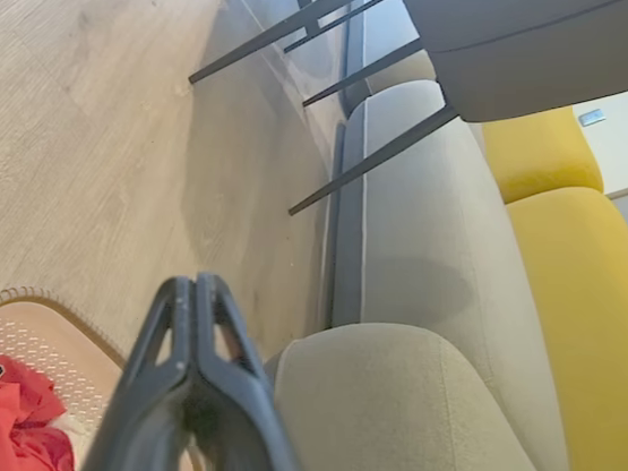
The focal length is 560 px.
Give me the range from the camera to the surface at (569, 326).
~176.1 cm.

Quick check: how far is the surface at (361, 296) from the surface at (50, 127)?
~74.2 cm.

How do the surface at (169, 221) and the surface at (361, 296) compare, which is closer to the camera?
The surface at (169, 221).

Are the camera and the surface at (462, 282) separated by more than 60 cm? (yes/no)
Yes.

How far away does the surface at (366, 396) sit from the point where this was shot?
~69.4 cm.

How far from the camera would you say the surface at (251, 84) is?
~132.1 cm.

